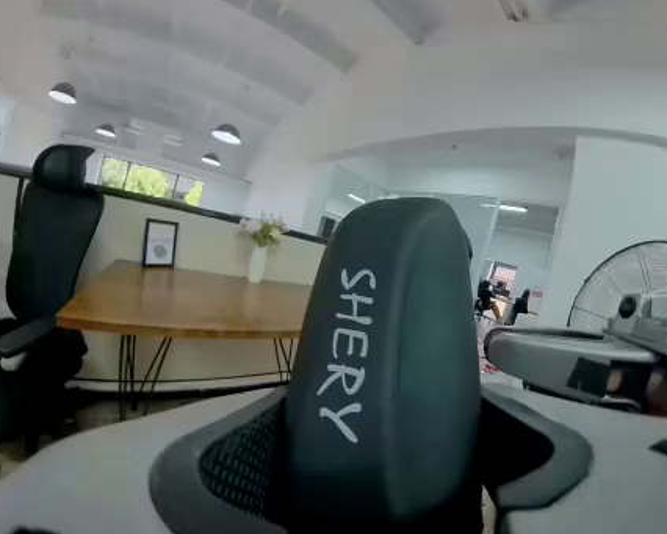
Estimate the distance between the camera and the surface at (562,99). (Unit: cm) Reply in plain English. Depth: 92.1 cm.
Compare the depth of the surface at (343,97) and the surface at (304,481); which is closer to the camera? Reply in plain English. That would be the surface at (304,481).
What's the range from the camera to the surface at (509,407) (cm)? Reply in plain English. The depth is 6.5 cm.
how far away is the surface at (423,66) from the camera in this shot
(Unit: cm) Reply in plain English. 199.8 cm or so.
distance camera the surface at (517,340)
(Unit: cm) Reply in plain English. 11.3 cm or so.
how far is the surface at (423,66) from the surface at (509,407) in real life
(Unit: cm) Reply in plain English. ~308.8 cm
